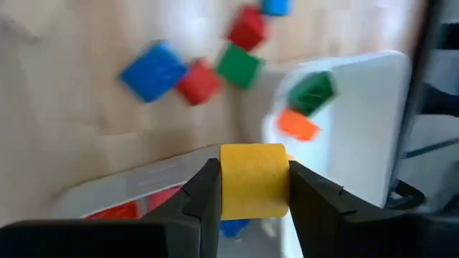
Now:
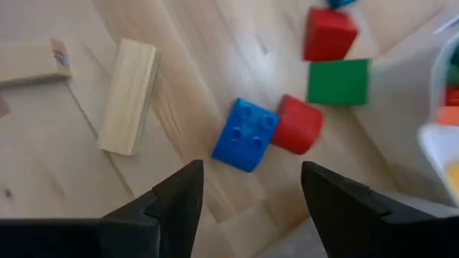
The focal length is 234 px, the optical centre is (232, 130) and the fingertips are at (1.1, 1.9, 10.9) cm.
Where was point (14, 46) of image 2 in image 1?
out of view
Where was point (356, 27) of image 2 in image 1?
[265, 35]
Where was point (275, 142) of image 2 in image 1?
[176, 89]
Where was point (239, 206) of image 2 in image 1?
[125, 127]
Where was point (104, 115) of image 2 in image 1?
out of view
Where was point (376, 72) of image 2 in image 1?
[263, 73]
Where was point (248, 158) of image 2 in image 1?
[151, 91]
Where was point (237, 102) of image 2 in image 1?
[161, 41]
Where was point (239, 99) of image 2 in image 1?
[162, 41]
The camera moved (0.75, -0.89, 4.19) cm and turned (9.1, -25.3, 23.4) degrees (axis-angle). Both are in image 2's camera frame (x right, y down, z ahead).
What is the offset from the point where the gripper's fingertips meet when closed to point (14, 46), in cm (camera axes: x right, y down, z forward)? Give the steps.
In image 1: out of view, so can't triangulate
Estimated depth ≈ 14.7 cm
Right of the camera ≈ -13.9 cm
Down from the camera ≈ -5.3 cm
From the fingertips = (right, down, depth) - fingertips = (-13.9, -5.3, 14.7) - (1.1, 1.9, 10.9) = (-15.0, -7.2, 3.8) cm
Between the fingers? no
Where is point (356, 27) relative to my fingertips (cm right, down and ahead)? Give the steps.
In image 1: (265, 35)
Lens distortion: small, but the point shifts too little to triangulate reliably
Estimated depth ≈ 15.5 cm
Right of the camera = (x - centre x) · depth / focal length = (356 - 232) · 15.5 / 234 = 8.2 cm
Down from the camera = (y - centre y) · depth / focal length = (27 - 130) · 15.5 / 234 = -6.8 cm
From the fingertips = (right, down, depth) - fingertips = (8.2, -6.8, 15.5) - (1.1, 1.9, 10.9) = (7.1, -8.7, 4.6) cm
Between the fingers? no
